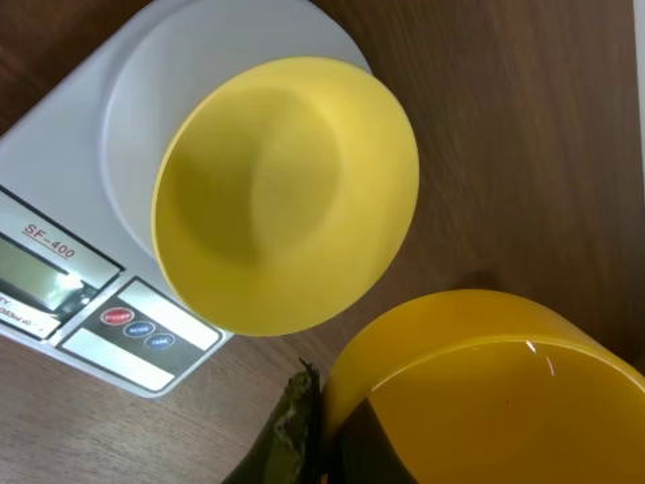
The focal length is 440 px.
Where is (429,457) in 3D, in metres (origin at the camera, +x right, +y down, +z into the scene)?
(0.027, 0.054, 0.107)

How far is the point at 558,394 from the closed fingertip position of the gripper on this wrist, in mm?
55

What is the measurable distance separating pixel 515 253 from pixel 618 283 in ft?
0.906

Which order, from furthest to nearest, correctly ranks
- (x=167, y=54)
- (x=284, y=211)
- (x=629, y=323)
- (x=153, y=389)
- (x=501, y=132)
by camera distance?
(x=629, y=323), (x=501, y=132), (x=153, y=389), (x=284, y=211), (x=167, y=54)

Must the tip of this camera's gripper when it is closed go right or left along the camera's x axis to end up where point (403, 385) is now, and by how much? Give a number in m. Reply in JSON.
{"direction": "right", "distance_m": 0.018}

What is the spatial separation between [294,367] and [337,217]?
152 mm

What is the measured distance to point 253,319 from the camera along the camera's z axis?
0.199 meters

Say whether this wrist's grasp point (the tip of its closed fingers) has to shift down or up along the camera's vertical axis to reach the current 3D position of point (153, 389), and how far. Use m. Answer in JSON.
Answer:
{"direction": "down", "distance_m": 0.054}

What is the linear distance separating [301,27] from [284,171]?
0.066m

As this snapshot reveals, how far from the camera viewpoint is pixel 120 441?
11.17 inches

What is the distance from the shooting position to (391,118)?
7.38 inches

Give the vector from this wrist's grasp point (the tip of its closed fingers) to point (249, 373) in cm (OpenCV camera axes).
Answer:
(-5.4, 6.0, 21.9)

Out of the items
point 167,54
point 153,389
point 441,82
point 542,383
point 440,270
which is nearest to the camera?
point 542,383

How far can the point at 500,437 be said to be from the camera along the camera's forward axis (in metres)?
0.107

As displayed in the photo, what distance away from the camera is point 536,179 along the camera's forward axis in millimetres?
396

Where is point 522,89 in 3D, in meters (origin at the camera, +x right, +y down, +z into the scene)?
(0.158, -0.121, 0.339)

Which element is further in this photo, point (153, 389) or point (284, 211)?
point (153, 389)

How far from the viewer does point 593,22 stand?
13.77 inches

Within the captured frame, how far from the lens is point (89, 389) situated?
258 mm

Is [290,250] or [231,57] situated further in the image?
[290,250]

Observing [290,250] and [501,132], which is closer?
[290,250]

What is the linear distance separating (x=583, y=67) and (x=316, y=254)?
12.11 inches

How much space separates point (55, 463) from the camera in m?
0.267

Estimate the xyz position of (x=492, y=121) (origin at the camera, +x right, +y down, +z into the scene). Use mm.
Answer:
(133, -94, 336)

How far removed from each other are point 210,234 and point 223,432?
18.7cm

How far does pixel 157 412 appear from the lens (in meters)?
0.290

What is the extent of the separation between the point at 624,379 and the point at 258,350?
25.2 cm
